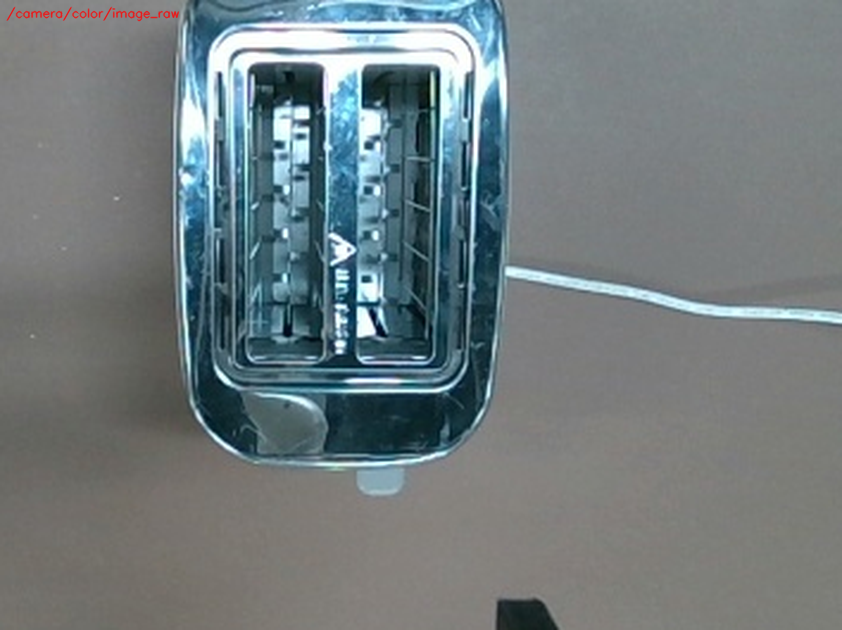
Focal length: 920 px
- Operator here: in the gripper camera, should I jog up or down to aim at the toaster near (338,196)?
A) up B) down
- A
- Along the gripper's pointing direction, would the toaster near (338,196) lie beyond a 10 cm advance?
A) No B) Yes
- B
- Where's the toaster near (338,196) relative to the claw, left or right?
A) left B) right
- B
